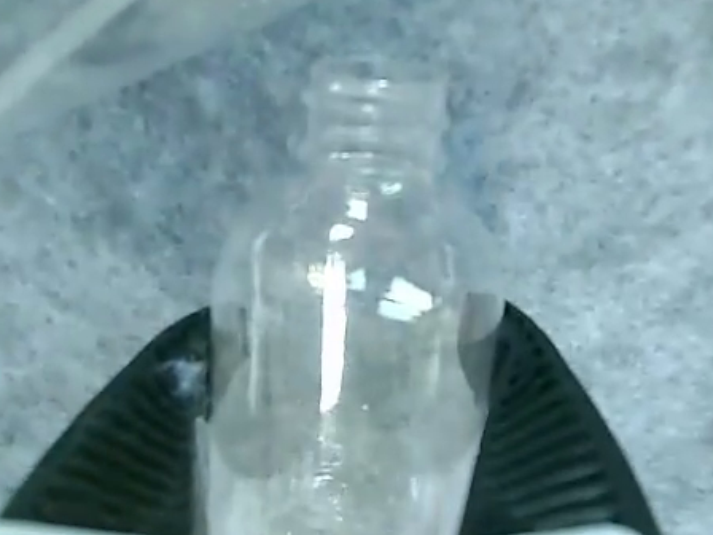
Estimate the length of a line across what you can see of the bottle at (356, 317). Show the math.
Actual size ≈ 4.6 cm
Edge pixels: (212, 313), (498, 321)
Size in the image = √((498 - 212)² + (321 - 313)²) = 286 px
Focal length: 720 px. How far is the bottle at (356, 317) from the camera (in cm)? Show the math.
Distance = focal length × actual size / size in the image = 720 × 4.6 / 286 = 11.6 cm
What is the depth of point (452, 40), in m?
0.107
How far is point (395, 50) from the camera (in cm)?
10.8
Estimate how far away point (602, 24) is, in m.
0.105
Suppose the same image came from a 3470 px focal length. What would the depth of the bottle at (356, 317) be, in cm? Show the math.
Distance = focal length × actual size / size in the image = 3470 × 4.6 / 286 = 55.8 cm
